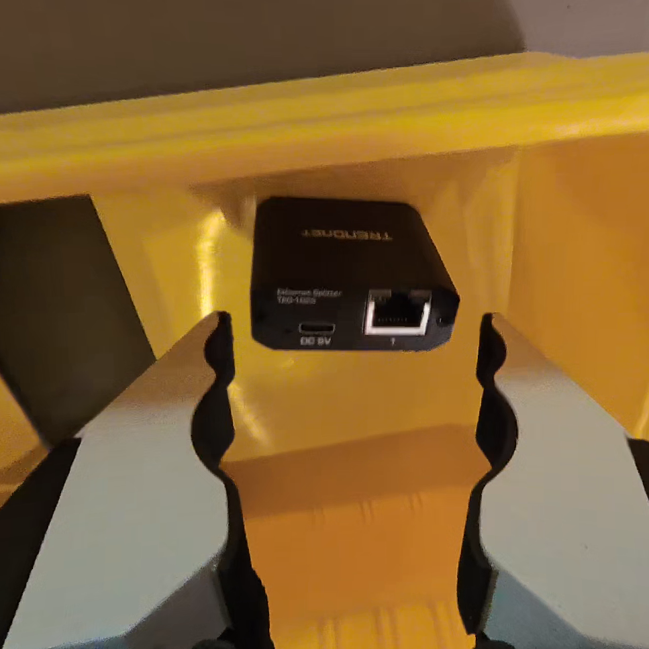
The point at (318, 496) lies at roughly 25.1 centimetres from the camera.
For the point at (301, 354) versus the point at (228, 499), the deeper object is the point at (301, 354).
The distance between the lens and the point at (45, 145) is 7.1 centimetres.
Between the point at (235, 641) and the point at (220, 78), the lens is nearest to the point at (220, 78).
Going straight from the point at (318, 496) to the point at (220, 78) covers 17.9 centimetres.
